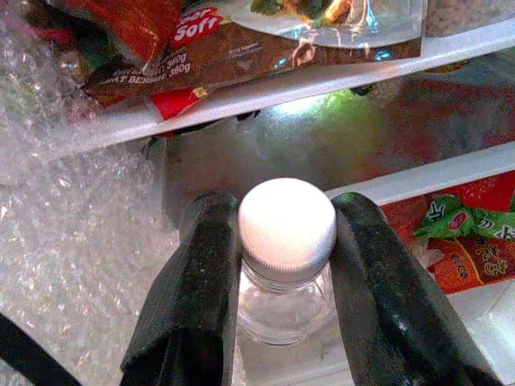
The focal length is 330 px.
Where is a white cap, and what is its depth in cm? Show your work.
Position in the image: (286, 216)
Endpoints: (286, 178), (286, 282)
Apparent size = 282 - 178 = 104 px
Physical size ~ 3.0 cm
Depth = focal length * physical size / apparent size = 330 * 3.0 / 104 = 9.5 cm
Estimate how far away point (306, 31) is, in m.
0.171
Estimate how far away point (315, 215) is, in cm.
8.8
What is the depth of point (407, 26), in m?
0.169
